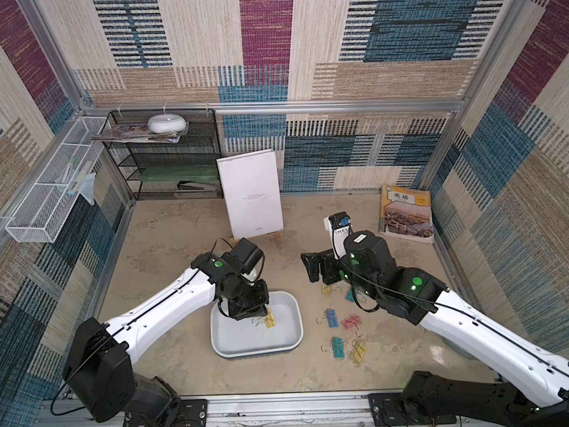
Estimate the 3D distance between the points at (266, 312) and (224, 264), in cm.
24.8
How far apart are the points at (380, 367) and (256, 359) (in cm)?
33.8
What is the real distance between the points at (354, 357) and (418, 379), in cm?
17.5
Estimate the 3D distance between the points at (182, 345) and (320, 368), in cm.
38.9
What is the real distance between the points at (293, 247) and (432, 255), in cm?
48.3
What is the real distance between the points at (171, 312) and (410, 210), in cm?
101.5
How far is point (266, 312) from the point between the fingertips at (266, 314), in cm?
1.5
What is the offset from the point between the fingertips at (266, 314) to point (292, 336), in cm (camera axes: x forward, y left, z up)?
7.7, -7.5, -8.5
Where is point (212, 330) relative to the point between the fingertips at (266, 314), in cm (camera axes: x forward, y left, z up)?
2.5, 14.3, -5.1
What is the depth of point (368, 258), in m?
0.520
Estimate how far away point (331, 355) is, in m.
0.842
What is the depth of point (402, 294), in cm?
47.4
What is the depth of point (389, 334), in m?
0.880
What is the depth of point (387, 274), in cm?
52.6
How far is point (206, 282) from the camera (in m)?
0.538
